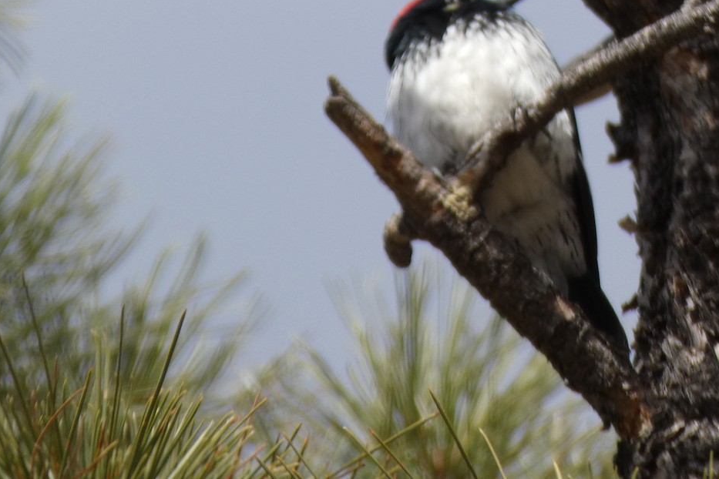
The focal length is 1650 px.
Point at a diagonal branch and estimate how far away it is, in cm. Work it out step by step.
Pixel: (498, 271)
Edge pixels: (330, 80), (649, 427)
Size in pixels = sqrt((649 - 330)**2 + (427 - 80)**2) = 471 px
Real size ~ 20.0 cm
Depth = focal length * real size / size in pixels = 1650 * 20.0 / 471 = 70.1 cm
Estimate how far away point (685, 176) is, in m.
0.734
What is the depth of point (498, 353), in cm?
90.0
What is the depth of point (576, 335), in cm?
69.8
